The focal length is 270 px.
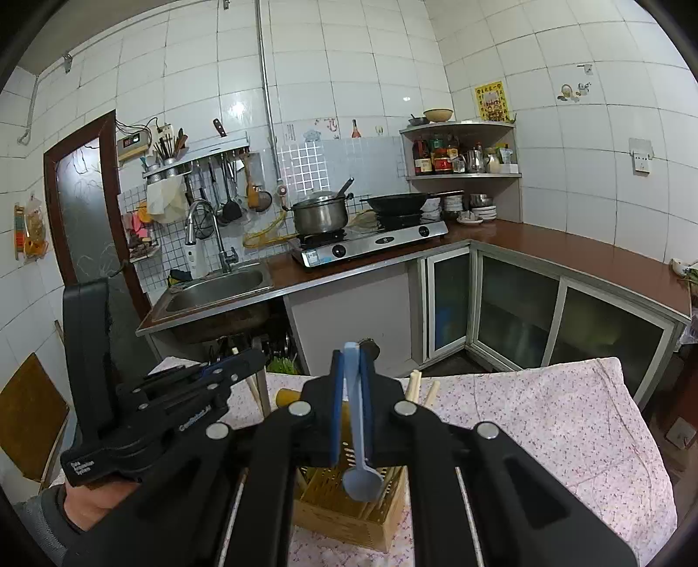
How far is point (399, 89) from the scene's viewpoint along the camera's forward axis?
1425 mm

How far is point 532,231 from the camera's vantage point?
120.9cm

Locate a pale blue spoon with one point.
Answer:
[360, 479]

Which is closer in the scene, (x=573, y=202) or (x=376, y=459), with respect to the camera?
(x=376, y=459)

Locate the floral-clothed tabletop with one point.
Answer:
(566, 415)

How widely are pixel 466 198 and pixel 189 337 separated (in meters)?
1.81

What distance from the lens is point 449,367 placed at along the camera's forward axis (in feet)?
4.68

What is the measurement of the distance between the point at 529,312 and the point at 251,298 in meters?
1.17

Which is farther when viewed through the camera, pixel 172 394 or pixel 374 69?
pixel 374 69

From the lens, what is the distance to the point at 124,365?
132.5cm

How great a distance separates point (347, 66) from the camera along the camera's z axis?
1.26 meters

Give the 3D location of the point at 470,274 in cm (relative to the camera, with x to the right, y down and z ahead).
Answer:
(61.8, -6.3, 127.8)

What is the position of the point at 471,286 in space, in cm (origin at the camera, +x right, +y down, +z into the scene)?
(63.4, 0.0, 129.7)

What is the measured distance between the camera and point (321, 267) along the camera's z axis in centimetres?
107.8

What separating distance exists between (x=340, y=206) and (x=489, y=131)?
3.749 ft

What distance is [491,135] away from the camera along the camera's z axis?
1.34 m

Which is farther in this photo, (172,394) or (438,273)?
(438,273)

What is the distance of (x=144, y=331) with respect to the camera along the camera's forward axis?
30.68 inches

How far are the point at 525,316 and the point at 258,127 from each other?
5.457 ft
